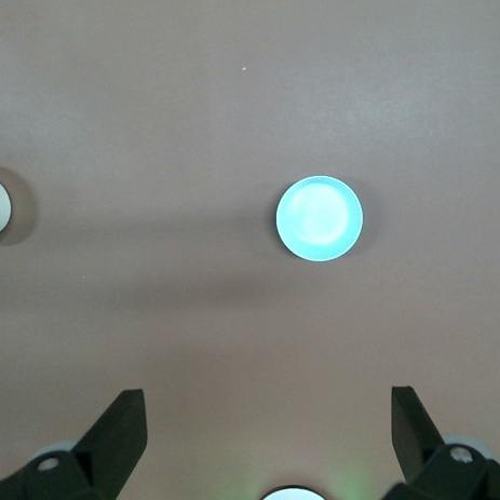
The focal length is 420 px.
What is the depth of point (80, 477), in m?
0.099
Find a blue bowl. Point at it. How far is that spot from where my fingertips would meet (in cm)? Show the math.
Where the fingertips would meet: pixel (268, 394), depth ≈ 16.4 cm
Blue bowl: pixel (319, 211), depth ≈ 61.2 cm
Ahead = object depth - fingertip depth = 61.2 - 16.4 = 44.8 cm
Right of the fingertips ≈ 4.4 cm
Down from the fingertips ≈ -10.6 cm
Straight-line distance = √(ahead² + right² + down²) = √(44.8² + 4.4² + (-10.6)²) = 46.2 cm
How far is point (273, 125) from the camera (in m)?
0.599
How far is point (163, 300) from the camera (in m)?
0.656
